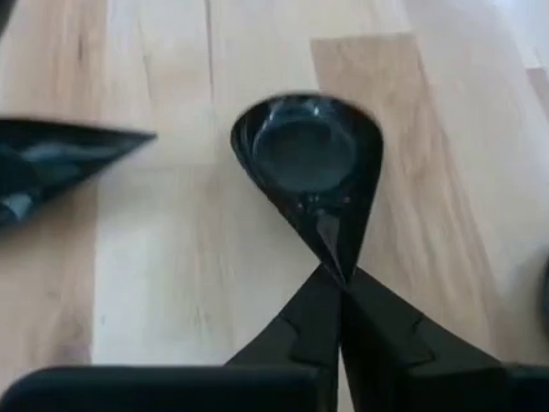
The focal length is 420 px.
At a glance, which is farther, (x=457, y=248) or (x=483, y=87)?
(x=483, y=87)

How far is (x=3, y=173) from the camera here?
0.147 meters

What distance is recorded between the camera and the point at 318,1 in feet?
0.631

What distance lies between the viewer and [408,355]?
0.059 metres

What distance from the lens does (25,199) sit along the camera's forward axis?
14.3 centimetres

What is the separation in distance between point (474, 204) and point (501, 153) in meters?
0.027

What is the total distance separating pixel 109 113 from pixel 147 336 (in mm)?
90

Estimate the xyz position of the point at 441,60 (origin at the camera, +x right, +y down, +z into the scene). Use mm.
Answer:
(72, -63, 177)

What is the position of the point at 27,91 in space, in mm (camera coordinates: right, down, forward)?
(-100, -47, 176)

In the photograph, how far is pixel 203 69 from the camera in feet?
0.585

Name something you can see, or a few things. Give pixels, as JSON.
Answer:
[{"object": "small shiny black teardrop-shaped plate", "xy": [308, 156]}]

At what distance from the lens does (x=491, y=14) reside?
187 mm

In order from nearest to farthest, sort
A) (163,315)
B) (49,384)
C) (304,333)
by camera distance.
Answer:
(49,384) → (304,333) → (163,315)

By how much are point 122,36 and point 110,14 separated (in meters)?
0.015

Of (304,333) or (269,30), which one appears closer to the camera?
(304,333)

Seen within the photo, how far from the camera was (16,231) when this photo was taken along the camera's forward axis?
0.495 ft

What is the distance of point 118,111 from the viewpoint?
0.560 feet

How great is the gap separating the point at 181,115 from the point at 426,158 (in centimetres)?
9.8
